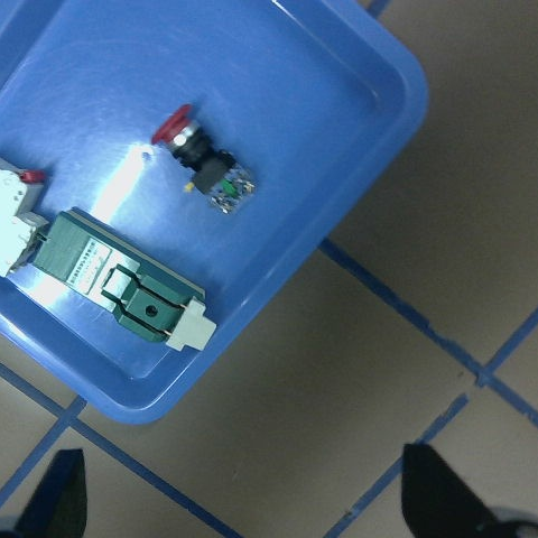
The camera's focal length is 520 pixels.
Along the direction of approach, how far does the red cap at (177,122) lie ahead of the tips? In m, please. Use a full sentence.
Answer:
Along the tool axis, the red cap at (177,122) sits beyond the tool tip by 0.189 m.
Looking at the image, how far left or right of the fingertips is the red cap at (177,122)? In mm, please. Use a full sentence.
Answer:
Measured left/right from the fingertips, the red cap at (177,122) sits 26 mm left.
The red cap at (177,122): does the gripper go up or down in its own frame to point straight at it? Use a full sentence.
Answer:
For pointing at the red cap at (177,122), the required vertical shift in the gripper frame is up.
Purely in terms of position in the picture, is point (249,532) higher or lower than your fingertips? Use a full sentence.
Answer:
Point (249,532) is lower in the picture.
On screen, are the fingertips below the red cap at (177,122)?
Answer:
Yes.
